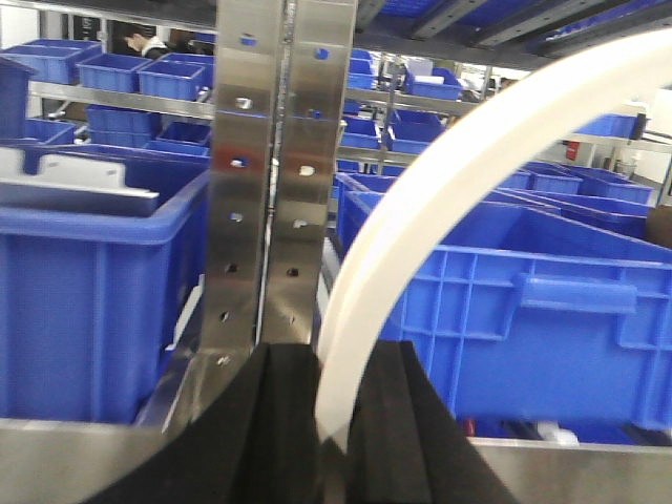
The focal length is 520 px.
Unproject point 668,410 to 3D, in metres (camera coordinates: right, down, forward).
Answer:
(0.315, 0.166, 0.476)

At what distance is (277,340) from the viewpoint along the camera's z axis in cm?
46.7

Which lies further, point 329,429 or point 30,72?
point 30,72

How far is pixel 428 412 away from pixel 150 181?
2.542ft

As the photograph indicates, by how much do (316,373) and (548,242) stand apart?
0.72 metres

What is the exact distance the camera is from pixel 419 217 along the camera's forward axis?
0.287ft

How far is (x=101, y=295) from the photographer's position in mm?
365

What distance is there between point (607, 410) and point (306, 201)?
13.33 inches

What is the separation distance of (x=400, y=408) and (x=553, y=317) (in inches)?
16.55

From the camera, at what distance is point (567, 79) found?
8.7 centimetres

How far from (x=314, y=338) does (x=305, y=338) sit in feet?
0.10

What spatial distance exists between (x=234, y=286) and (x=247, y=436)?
40.4 cm

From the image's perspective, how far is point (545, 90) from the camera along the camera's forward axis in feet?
0.29

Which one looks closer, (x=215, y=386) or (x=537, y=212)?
(x=215, y=386)

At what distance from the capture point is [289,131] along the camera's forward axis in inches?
17.59

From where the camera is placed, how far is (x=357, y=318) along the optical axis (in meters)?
0.09

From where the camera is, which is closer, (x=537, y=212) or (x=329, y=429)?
(x=329, y=429)

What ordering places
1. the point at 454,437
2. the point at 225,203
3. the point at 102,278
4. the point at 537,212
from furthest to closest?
the point at 537,212
the point at 225,203
the point at 102,278
the point at 454,437

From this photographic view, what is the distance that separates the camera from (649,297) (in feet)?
1.48

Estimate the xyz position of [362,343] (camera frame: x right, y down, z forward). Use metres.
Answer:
(0.007, 0.020, 0.090)

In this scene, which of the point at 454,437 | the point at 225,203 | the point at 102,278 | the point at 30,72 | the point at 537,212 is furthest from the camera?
the point at 30,72

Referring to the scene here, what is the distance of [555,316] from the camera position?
45.5cm

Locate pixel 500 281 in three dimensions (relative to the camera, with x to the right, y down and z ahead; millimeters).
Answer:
(148, 45, 437)
